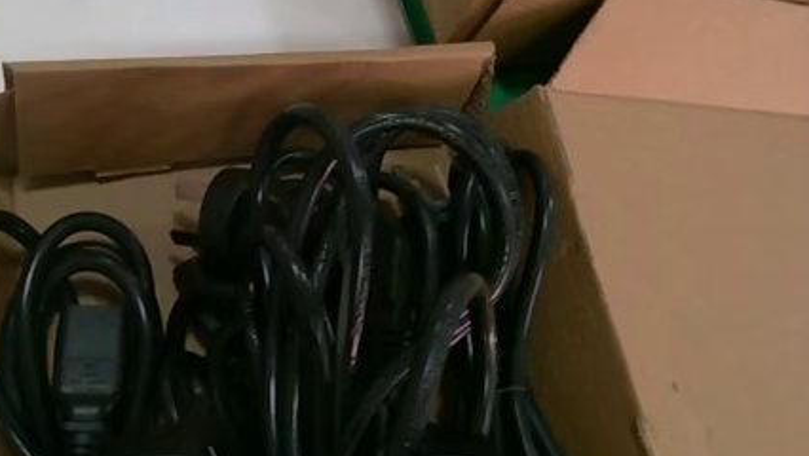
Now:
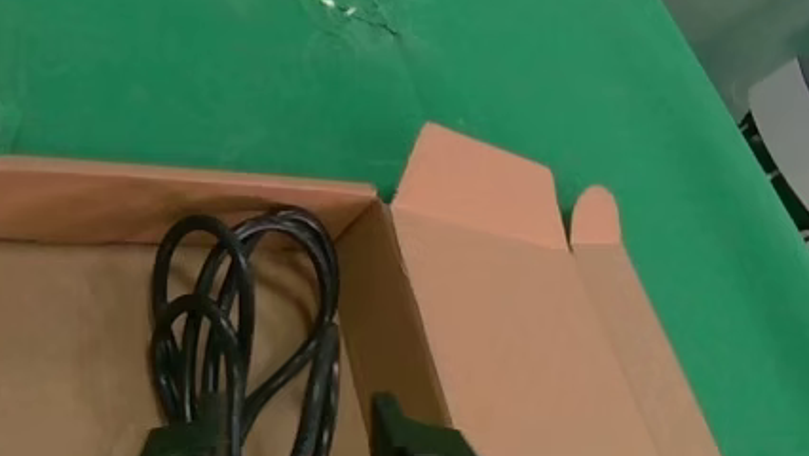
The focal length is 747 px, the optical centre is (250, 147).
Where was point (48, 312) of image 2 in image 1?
out of view
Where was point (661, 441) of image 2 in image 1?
out of view
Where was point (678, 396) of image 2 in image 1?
out of view
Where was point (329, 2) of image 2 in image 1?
out of view
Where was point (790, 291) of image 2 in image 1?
out of view
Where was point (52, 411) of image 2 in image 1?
out of view
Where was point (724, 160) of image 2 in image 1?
out of view
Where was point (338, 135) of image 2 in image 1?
out of view
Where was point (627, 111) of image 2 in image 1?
out of view
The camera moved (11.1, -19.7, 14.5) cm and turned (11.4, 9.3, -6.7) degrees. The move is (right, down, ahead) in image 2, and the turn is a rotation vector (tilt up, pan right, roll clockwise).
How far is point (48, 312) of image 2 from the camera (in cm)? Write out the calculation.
In image 1: out of view, so can't triangulate
Depth by eye: about 30.4 cm
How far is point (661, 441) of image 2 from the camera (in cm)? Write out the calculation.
In image 1: out of view, so can't triangulate
Depth by eye: about 40.3 cm
